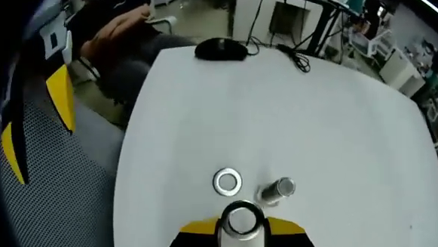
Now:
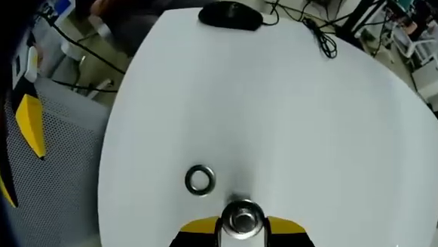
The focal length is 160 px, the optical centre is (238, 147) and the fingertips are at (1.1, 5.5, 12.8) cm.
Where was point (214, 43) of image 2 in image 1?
[211, 74]
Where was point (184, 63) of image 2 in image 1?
[191, 91]
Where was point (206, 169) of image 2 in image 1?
[231, 172]
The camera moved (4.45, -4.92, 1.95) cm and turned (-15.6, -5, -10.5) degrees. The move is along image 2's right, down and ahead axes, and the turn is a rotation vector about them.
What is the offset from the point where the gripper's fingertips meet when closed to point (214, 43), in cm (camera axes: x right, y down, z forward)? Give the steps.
Match in image 1: (211, 74)
Lens distortion: too large to triangulate
Depth by eye ≈ 21.2 cm
Right of the camera ≈ -3.8 cm
Down from the camera ≈ -16.3 cm
From the fingertips = (right, down, depth) − fingertips = (-3.8, -16.3, 21.2) − (1.1, 5.5, 12.8) = (-4.9, -21.8, 8.4) cm
Would the fingertips close on that exact spot? no
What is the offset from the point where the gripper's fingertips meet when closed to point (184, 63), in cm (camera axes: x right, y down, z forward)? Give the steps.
Match in image 1: (191, 91)
Lens distortion: too large to triangulate
Depth by eye ≈ 20.3 cm
Right of the camera ≈ -7.9 cm
Down from the camera ≈ -12.3 cm
From the fingertips = (right, down, depth) − fingertips = (-7.9, -12.3, 20.3) − (1.1, 5.5, 12.8) = (-9.0, -17.8, 7.5) cm
Would the fingertips close on that exact spot? no
